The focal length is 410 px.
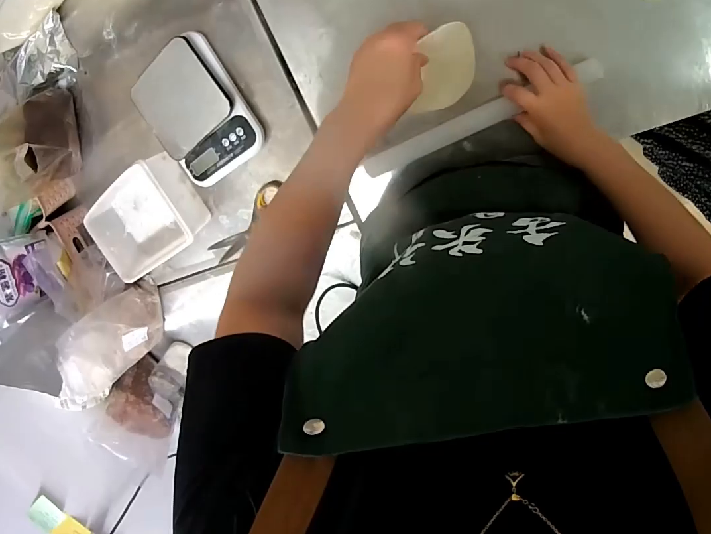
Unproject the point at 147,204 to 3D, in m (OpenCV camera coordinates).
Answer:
(-0.366, -0.102, 0.643)

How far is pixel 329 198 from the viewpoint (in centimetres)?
36.8

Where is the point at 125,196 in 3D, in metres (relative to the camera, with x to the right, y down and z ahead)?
(-0.413, -0.117, 0.638)

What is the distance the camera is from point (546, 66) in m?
0.370

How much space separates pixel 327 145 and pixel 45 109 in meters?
0.519

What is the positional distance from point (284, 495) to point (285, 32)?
494mm

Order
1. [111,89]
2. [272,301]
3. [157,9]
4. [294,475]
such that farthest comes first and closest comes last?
1. [111,89]
2. [157,9]
3. [272,301]
4. [294,475]

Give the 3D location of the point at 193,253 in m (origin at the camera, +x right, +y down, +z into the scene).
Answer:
(-0.286, -0.019, 0.680)

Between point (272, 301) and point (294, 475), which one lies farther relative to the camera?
point (272, 301)

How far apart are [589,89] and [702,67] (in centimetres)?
19.5

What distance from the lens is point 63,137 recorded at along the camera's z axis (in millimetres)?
524

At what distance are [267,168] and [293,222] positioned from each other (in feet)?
0.740

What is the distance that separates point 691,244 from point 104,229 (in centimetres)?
84.9

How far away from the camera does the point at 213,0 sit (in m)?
0.434

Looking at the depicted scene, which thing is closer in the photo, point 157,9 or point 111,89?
point 157,9

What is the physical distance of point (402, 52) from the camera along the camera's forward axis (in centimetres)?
32.3

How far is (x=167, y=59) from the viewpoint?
0.454 metres

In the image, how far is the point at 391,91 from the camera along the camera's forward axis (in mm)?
337

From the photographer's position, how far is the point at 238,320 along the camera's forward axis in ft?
1.231

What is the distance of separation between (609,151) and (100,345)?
86.9 centimetres

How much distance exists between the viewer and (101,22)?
470 mm

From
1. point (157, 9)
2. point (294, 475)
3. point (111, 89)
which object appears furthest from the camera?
point (111, 89)
